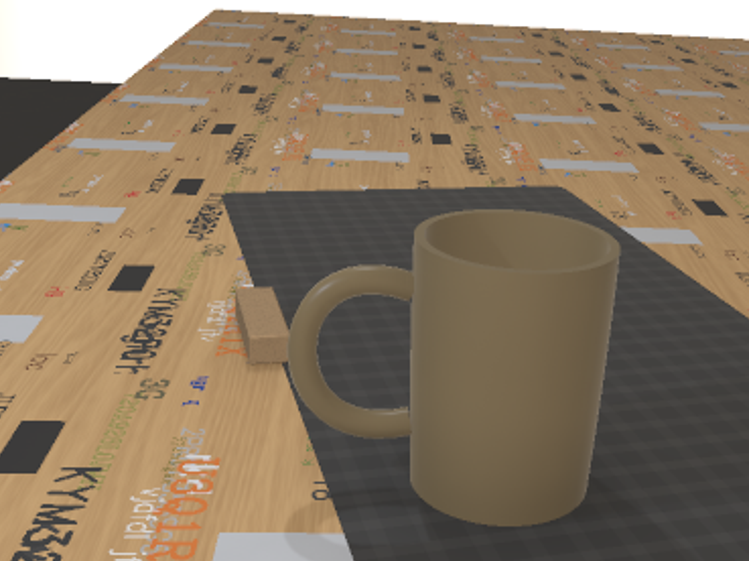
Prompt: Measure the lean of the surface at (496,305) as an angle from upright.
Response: 1°

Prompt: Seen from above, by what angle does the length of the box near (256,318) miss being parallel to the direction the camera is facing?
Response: 13°

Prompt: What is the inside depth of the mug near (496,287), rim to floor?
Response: 8.5 cm

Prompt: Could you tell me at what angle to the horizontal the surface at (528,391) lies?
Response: 88°

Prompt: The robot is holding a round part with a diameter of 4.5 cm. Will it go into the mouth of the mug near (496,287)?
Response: Yes

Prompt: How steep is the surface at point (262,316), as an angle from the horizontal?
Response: 0°

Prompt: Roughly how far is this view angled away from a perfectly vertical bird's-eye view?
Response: 70°

